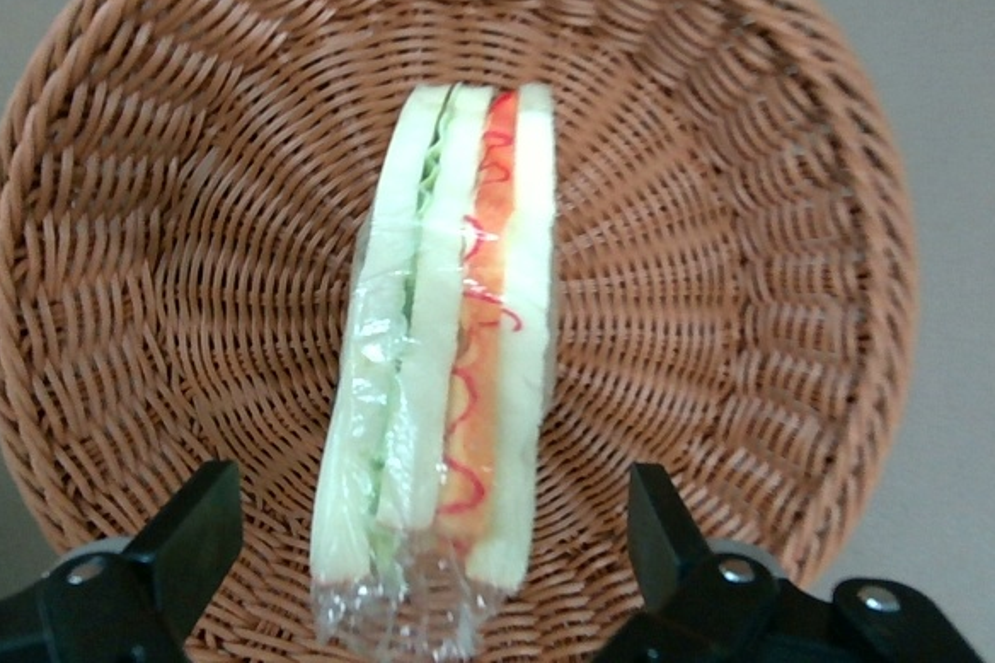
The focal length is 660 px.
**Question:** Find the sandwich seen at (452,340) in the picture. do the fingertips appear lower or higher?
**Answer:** Lower.

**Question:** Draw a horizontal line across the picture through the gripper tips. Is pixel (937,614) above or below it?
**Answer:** Below.

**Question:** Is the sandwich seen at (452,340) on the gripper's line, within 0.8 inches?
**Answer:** No.

